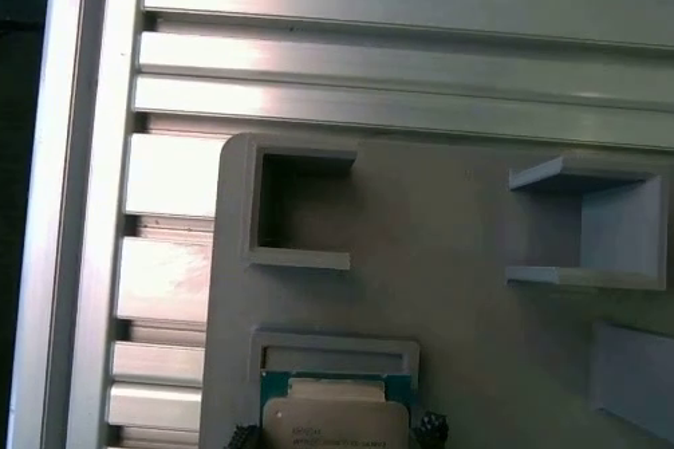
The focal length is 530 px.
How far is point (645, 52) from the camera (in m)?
0.204
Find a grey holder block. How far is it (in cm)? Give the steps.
Location: (617, 243)
Edges: (585, 286), (589, 160)
Span in the image = √((589 - 585)² + (286 - 160)²) = 126 px
Real span ≈ 3.8 cm
Depth = focal length · real span / span in the image = 530 · 3.8 / 126 = 16.0 cm
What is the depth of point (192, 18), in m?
0.207
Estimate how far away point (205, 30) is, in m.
0.208
